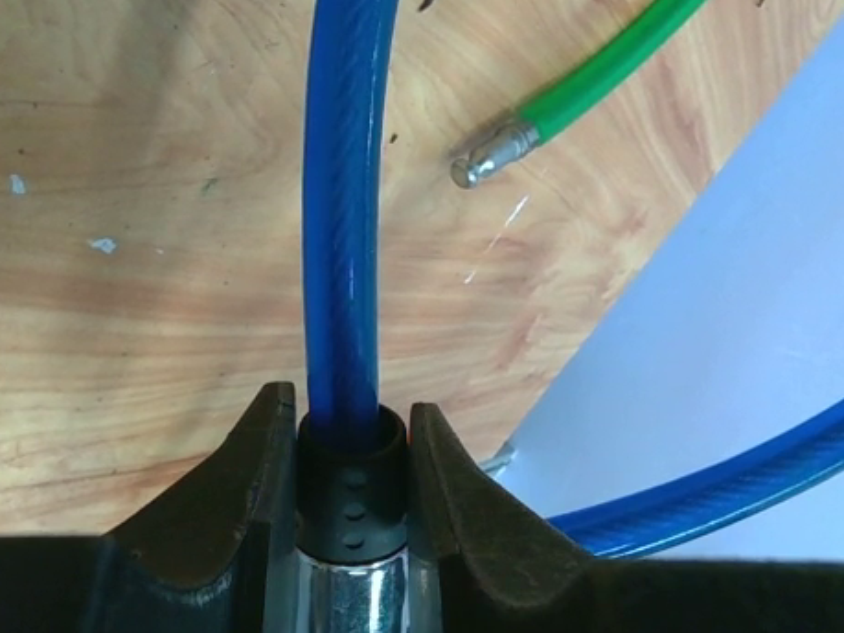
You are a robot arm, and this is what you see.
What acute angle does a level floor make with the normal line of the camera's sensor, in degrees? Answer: 20
